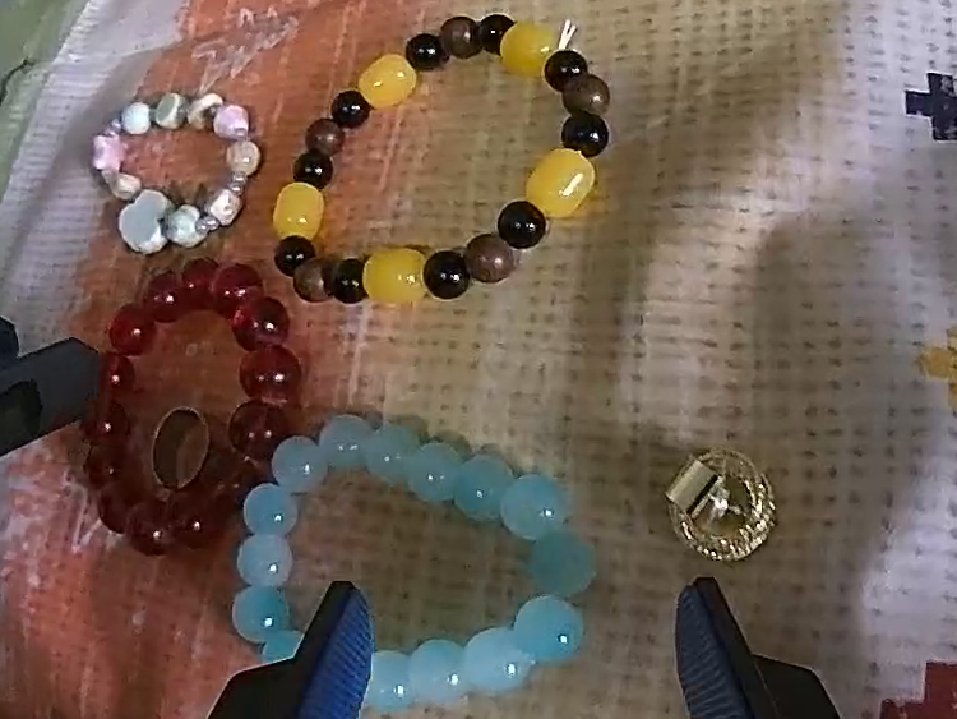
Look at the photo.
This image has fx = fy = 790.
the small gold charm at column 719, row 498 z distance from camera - 0.13 meters
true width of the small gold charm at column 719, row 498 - 0.02 meters
